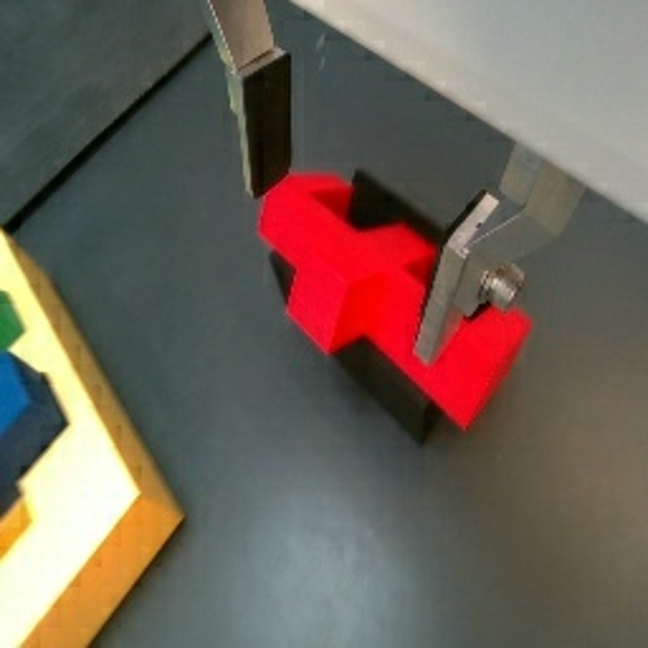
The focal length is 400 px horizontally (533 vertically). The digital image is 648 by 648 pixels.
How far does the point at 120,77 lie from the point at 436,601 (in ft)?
1.496

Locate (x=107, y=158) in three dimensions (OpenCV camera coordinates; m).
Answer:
(-0.216, -0.131, 0.406)

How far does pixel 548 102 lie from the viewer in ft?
0.199

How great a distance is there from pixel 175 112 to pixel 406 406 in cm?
34.2

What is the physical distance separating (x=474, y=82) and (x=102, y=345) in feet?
1.049

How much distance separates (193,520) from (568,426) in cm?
22.9

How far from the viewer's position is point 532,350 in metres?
0.249

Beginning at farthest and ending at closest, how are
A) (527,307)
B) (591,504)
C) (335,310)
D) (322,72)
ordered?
(322,72) → (527,307) → (591,504) → (335,310)

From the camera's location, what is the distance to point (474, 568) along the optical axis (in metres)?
0.210

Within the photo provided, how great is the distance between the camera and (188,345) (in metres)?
0.299

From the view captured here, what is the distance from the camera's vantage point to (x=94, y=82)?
404mm

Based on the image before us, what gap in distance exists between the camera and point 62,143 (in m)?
0.396

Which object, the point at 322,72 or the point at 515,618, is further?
the point at 322,72

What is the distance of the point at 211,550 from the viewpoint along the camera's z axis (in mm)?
239

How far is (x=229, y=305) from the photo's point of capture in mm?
306

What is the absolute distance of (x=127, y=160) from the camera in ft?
1.306

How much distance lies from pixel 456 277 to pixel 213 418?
203mm

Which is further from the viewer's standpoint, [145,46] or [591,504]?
[145,46]

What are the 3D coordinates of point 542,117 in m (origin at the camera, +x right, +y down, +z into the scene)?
(0.036, -0.025, 0.062)

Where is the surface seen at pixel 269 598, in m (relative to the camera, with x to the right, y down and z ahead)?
(-0.026, 0.116, 0.223)

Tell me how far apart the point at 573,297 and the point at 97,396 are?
30.9cm

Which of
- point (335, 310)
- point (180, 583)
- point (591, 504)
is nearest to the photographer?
point (335, 310)

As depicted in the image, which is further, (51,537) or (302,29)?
(302,29)
